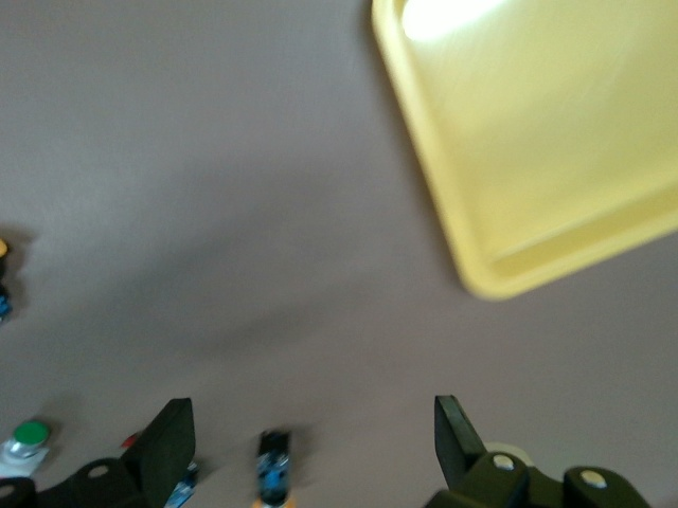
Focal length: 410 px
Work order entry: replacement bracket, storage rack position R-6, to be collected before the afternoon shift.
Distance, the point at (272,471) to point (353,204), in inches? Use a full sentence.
The distance separating the point at (272,471) and point (353,204) is roughly 10.1 inches.
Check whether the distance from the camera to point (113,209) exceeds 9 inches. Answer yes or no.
Yes
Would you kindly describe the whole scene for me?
A yellow tray with a rounded corner lies at the upper right of a plain grey surface. Several small objects, including one with a round green top, sit near the left and bottom edges. Two black gripper fingers reach in from the bottom.
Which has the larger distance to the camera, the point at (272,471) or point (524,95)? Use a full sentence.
Of the two, the point at (272,471) and point (524,95), the farther is the point at (272,471).
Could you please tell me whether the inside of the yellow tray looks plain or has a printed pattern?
The inside of the yellow tray looks plain, with a bright patch of reflected light near its upper edge.
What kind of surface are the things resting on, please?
A plain, smooth grey surface
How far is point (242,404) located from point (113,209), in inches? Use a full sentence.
The actual distance between point (242,404) and point (113,209) is close to 8.3 inches.
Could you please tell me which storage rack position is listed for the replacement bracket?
Position R-6
